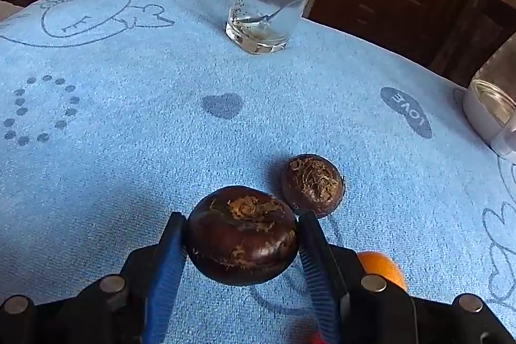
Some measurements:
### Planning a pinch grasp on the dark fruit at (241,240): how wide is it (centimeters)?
That'd be about 3.7 cm.

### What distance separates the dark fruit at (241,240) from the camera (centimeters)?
10.2 cm.

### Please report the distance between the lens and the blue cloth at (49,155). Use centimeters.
I'd estimate 16.6 cm.

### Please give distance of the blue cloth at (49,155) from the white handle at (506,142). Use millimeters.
Straight line: 448 mm.

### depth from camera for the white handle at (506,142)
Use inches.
12.1 in from the camera.

